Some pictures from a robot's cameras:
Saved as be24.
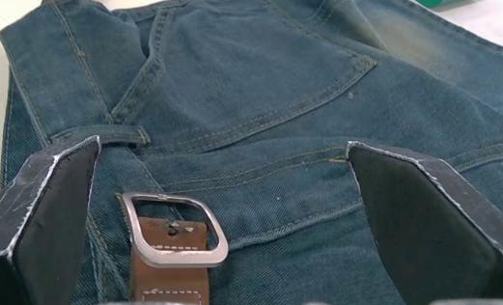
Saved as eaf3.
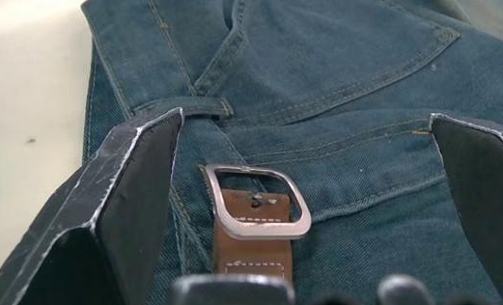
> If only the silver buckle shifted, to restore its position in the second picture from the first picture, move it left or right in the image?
Right.
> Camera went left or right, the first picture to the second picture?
Left.
